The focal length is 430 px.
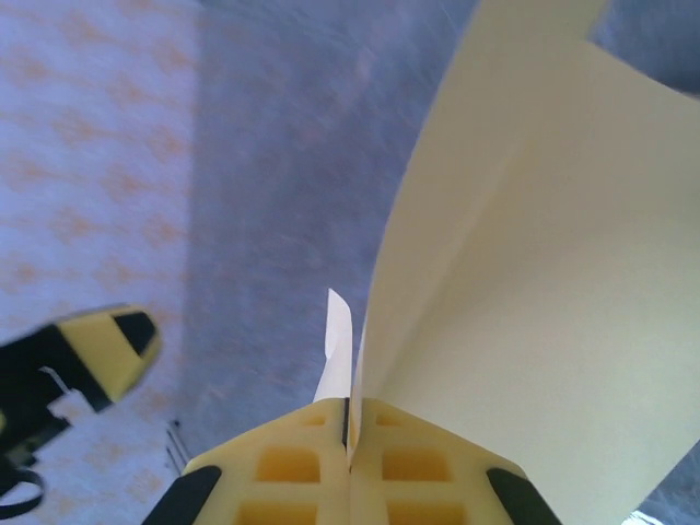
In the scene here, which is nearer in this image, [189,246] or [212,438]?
[212,438]

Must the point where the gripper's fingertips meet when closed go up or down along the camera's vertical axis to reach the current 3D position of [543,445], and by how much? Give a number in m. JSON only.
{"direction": "down", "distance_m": 0.029}

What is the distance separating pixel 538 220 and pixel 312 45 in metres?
0.269

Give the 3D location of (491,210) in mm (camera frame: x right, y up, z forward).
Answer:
(47, 17, 147)

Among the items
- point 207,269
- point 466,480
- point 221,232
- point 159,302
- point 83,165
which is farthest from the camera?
point 159,302

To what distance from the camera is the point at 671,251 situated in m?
0.130

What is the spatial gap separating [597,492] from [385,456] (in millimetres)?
116

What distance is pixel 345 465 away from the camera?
6.4 centimetres

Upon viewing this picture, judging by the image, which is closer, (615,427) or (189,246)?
(615,427)

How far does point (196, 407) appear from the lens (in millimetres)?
583

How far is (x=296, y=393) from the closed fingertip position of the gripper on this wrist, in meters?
0.261

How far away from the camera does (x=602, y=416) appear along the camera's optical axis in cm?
14.0

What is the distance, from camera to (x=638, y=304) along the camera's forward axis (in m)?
0.134

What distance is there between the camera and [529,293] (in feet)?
0.480

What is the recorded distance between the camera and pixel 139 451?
70.0cm

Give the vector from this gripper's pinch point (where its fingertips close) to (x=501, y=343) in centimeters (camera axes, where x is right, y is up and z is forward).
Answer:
(5.1, 0.5, 5.6)

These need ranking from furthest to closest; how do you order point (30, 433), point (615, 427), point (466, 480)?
point (30, 433)
point (615, 427)
point (466, 480)

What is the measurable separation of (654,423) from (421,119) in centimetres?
17.1

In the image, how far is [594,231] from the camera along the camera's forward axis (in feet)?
0.458

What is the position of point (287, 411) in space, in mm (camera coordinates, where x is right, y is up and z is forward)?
(-56, -126, 353)

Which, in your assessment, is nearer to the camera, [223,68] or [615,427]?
[615,427]

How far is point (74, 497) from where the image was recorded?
2.141 feet

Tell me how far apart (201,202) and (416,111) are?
0.434m

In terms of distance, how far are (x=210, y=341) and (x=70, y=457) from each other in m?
0.340

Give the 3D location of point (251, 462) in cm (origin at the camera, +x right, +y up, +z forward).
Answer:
(-1.6, -3.1, 6.5)

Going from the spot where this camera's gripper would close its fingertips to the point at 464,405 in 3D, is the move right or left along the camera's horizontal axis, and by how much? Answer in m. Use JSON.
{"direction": "right", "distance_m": 0.038}

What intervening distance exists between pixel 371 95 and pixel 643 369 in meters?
0.210
